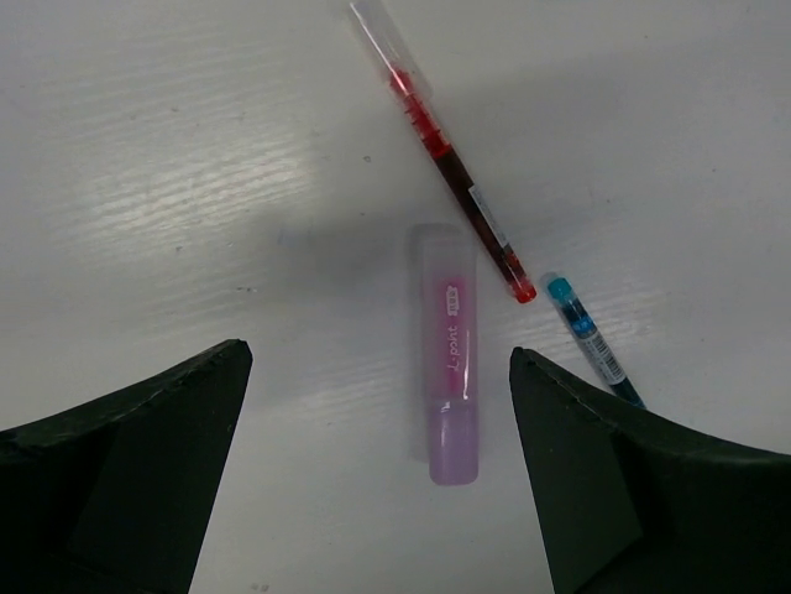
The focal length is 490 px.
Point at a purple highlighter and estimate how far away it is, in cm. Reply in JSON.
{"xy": [451, 371], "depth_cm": 22.5}
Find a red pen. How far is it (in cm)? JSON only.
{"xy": [445, 167], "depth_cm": 20.3}
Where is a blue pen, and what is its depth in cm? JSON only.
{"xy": [590, 343], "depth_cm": 22.9}
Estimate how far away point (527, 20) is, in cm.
19.5
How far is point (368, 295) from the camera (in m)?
0.217
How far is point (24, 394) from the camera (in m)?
0.212
